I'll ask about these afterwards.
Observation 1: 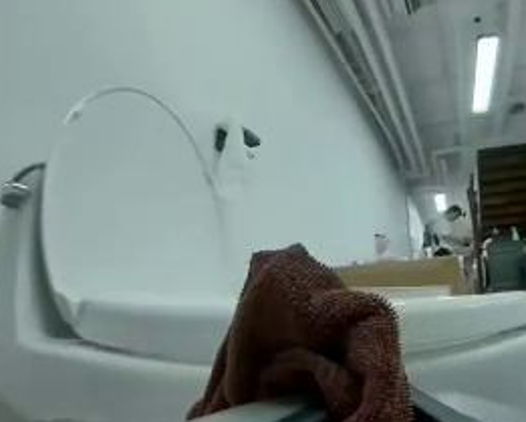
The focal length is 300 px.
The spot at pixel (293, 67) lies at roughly 1.9 meters from the camera.
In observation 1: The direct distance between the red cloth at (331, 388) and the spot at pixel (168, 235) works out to 0.5 meters.
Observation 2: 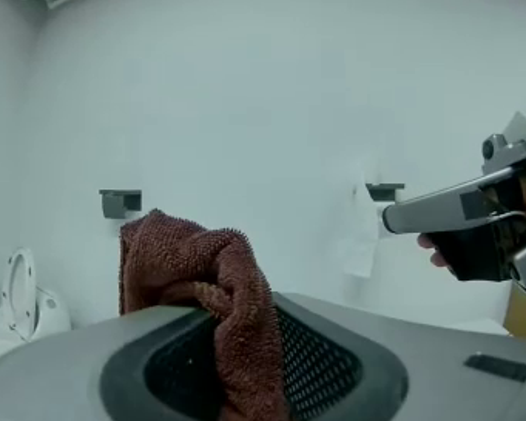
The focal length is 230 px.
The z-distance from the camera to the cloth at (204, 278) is 0.1 meters.
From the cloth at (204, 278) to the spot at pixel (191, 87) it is 1.1 meters.
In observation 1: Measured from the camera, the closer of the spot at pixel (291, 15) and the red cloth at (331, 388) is the red cloth at (331, 388).
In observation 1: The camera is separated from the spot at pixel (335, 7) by 2.1 meters.
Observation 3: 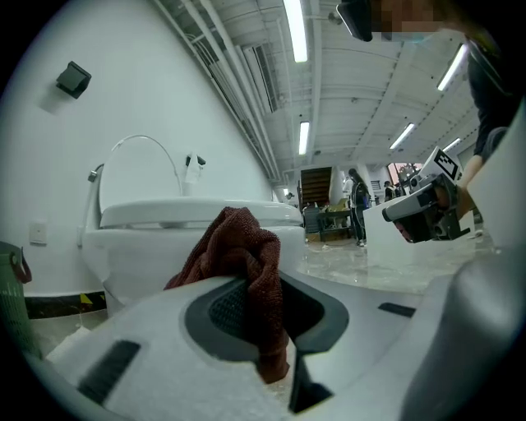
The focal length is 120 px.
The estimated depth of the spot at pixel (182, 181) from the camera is 1.0 meters.
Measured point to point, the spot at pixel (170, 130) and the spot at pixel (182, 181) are 0.5 meters apart.
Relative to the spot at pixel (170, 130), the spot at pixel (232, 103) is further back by 1.0 meters.
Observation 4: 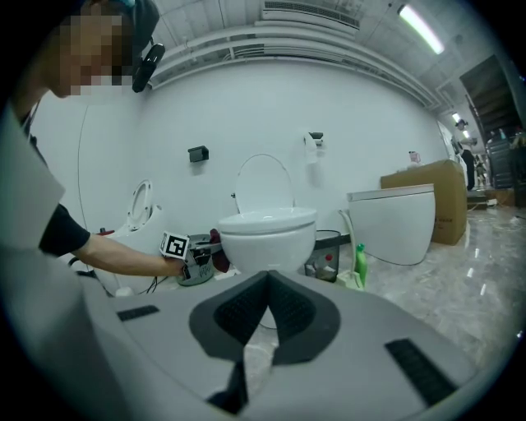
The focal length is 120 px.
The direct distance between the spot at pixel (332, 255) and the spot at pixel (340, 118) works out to 1.5 meters.
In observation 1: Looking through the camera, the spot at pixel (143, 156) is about 0.6 meters away.
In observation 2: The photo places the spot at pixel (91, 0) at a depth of 1.0 meters.
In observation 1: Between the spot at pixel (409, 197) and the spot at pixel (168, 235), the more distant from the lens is the spot at pixel (409, 197).
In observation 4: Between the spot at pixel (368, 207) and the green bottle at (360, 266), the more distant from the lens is the spot at pixel (368, 207).
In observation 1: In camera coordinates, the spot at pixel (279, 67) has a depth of 1.7 meters.
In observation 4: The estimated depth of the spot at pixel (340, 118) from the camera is 1.1 meters.
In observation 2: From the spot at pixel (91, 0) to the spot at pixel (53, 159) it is 1.2 meters.
